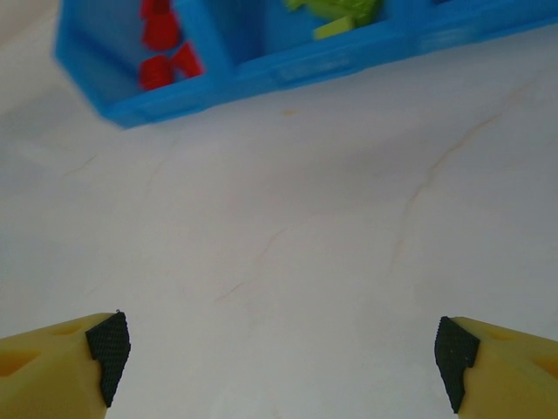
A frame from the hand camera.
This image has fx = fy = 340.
- L/R of the lime green lego at pixel (342, 25) w.r.t. gripper: right
- Cam view up-or-down from the gripper's centerline for the lime green lego at pixel (342, 25): up
- end effector approach offset of the lime green lego at pixel (342, 25): 25.2 cm
